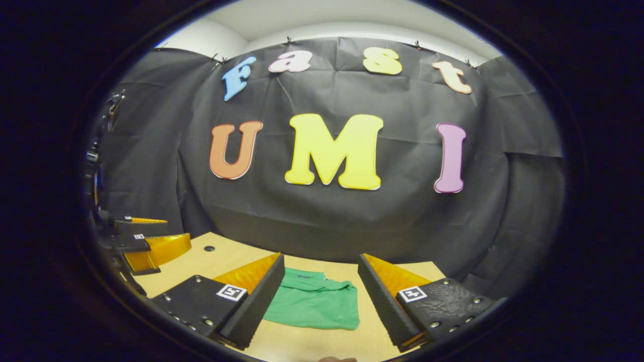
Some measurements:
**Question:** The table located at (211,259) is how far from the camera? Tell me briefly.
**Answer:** 45.5 centimetres or so.

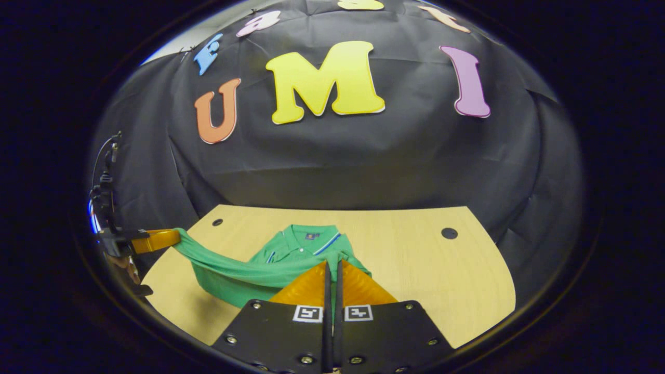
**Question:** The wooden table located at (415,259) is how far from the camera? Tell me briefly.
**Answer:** 34.1 centimetres or so.

